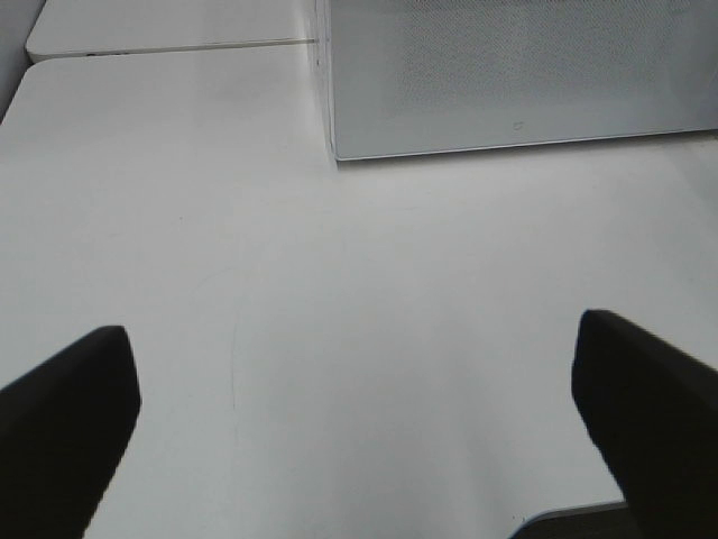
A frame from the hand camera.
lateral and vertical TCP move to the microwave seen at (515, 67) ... 143 millimetres to the right, then 44 millimetres up
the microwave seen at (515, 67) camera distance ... 484 millimetres
